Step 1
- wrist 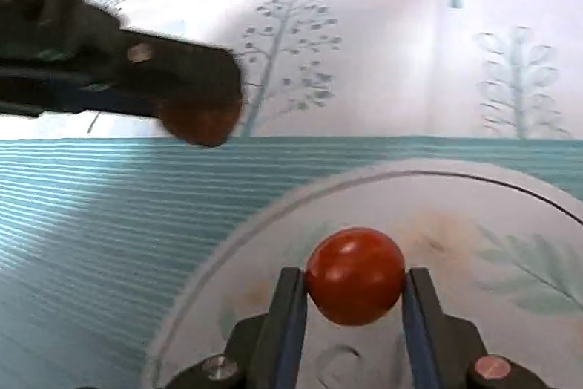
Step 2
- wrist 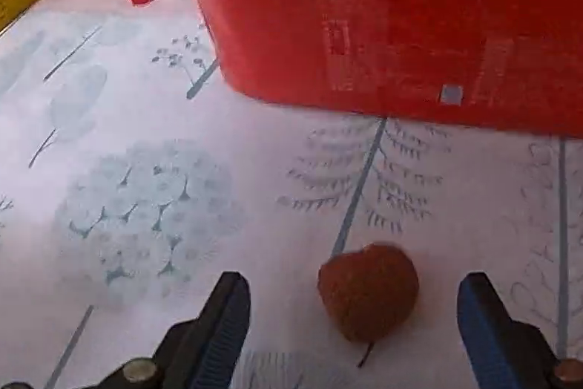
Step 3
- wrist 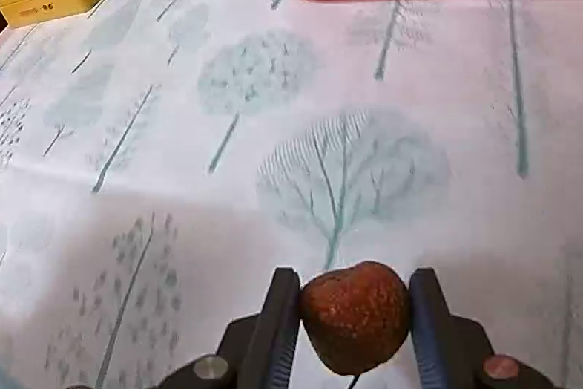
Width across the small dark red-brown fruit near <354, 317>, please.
2.9 cm
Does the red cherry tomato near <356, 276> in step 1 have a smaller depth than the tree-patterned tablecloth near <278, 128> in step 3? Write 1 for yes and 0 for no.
1
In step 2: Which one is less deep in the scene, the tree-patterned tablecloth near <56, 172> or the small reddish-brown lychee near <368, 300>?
the small reddish-brown lychee
